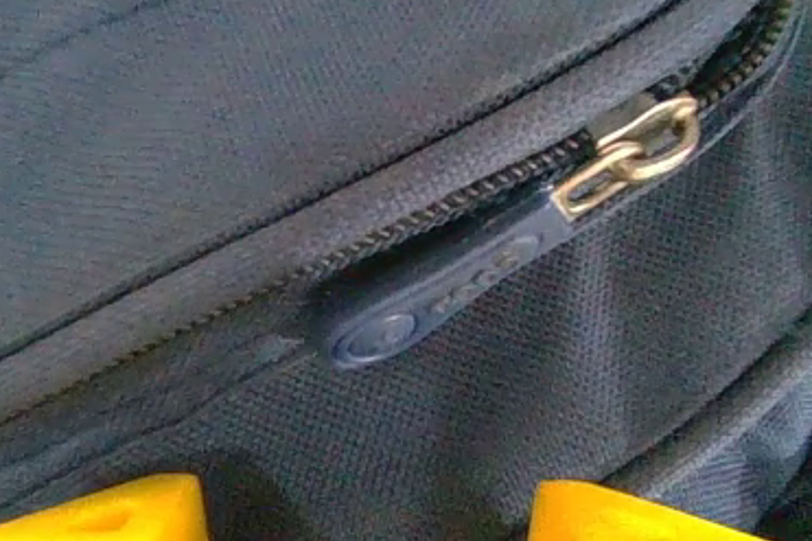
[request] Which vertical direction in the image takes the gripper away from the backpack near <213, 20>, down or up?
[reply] Down
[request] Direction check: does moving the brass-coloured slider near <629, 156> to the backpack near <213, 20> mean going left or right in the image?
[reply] Left
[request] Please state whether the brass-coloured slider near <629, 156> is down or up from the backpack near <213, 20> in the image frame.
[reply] Down
